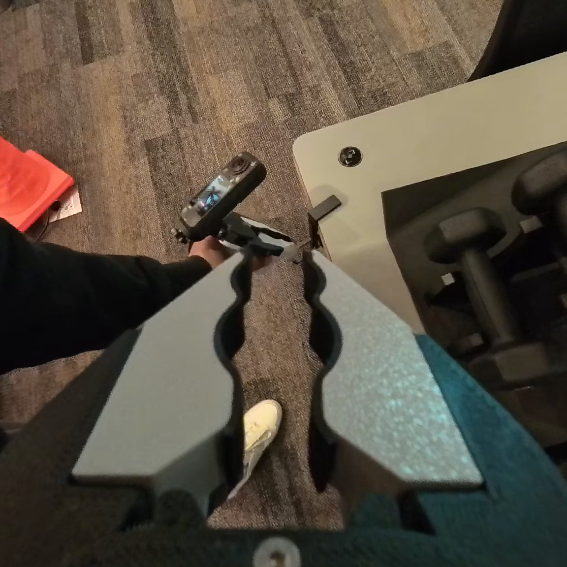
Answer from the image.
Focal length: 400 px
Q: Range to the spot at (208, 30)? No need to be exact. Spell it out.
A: One hundred sixty-eight centimetres
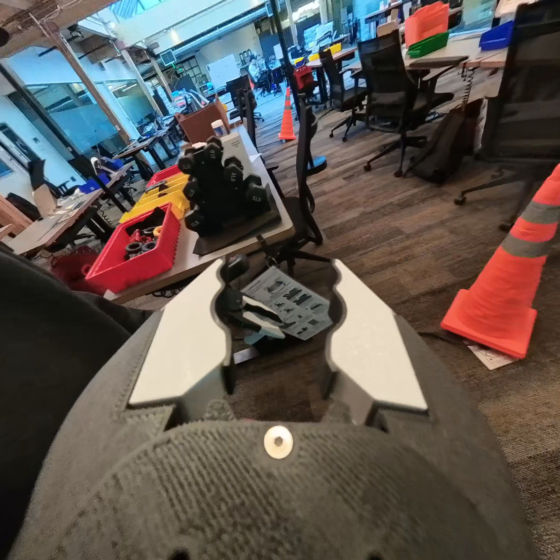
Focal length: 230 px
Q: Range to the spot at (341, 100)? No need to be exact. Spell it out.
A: Three hundred five centimetres
